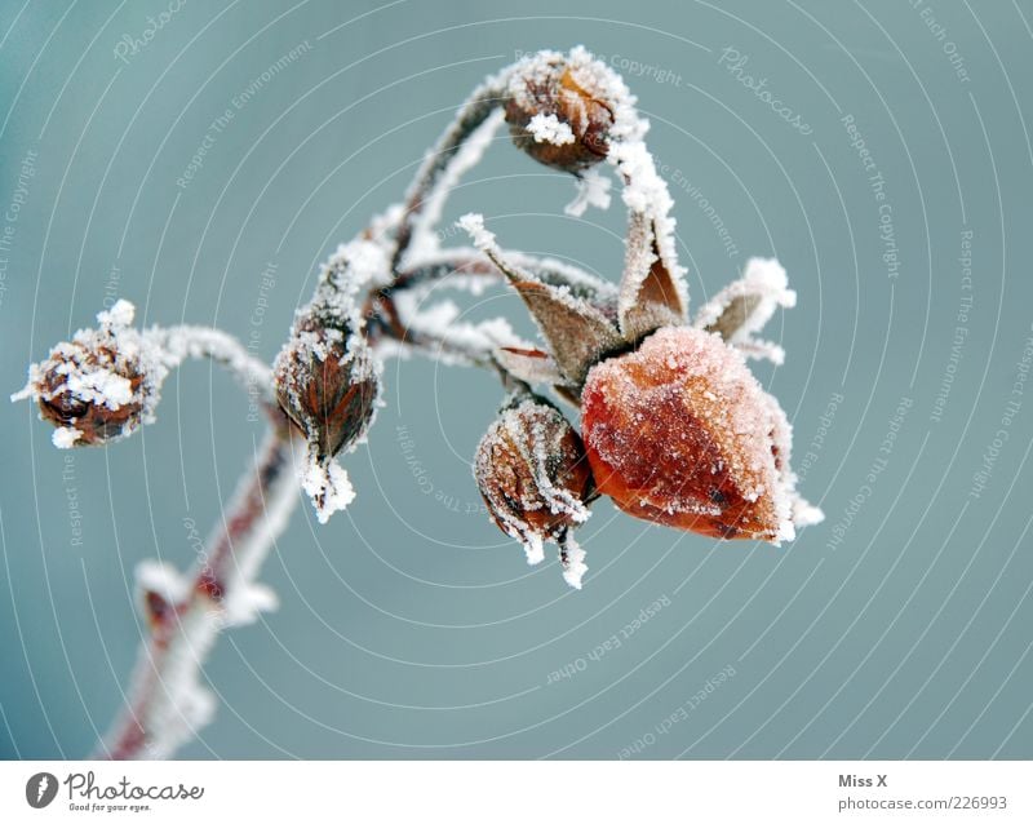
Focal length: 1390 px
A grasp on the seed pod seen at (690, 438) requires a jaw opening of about 1.7 centimetres.
